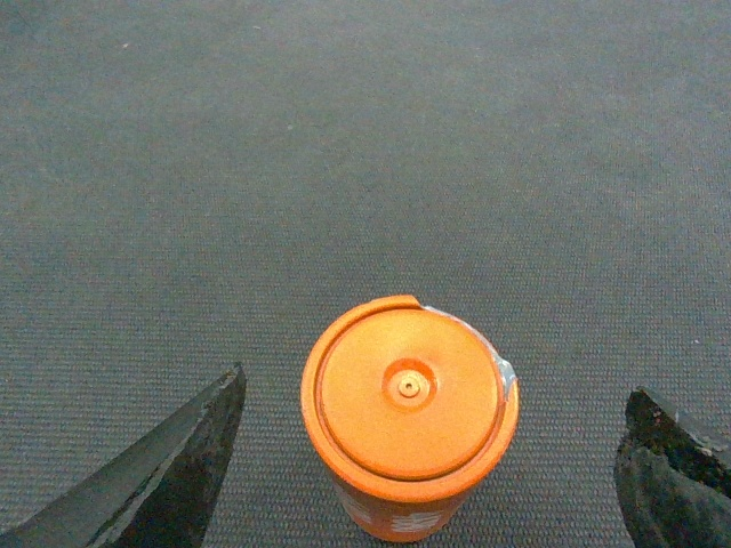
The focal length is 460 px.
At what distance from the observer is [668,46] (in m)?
0.363

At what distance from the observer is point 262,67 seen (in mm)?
347

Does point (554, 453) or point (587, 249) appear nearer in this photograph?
point (554, 453)

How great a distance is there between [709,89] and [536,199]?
0.188 metres

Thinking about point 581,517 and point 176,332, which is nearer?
point 581,517

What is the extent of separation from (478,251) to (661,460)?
0.150 metres

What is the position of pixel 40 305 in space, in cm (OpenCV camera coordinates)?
(-15.3, 1.0, 21.0)

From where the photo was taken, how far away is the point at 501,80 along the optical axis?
33.2 cm

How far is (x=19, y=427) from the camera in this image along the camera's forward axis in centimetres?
17.5

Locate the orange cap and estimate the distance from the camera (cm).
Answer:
[410,394], 9.5 cm

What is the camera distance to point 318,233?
0.234m

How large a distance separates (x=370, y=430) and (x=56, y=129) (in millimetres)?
319

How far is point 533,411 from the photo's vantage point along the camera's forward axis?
17.6 cm

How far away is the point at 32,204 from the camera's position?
252 mm

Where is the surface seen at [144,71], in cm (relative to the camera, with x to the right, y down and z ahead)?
(-17.3, -16.1, 34.6)

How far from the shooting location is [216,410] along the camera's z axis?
0.086m
